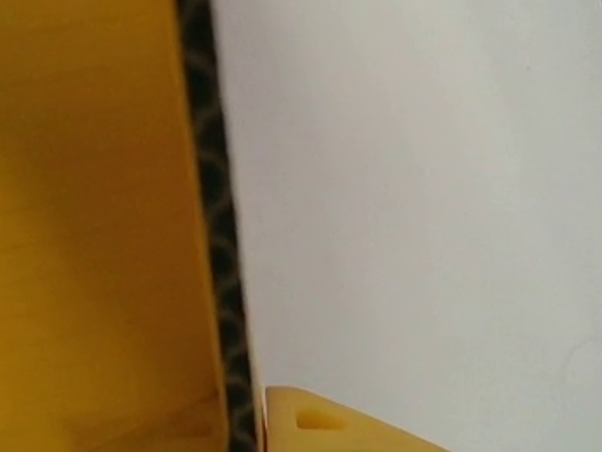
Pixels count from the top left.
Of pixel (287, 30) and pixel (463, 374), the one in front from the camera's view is pixel (287, 30).
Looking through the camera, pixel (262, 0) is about 8 inches away.
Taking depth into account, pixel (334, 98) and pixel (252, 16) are 2 inches apart.
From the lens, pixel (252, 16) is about 8 inches away.
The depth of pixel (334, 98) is 9 inches.
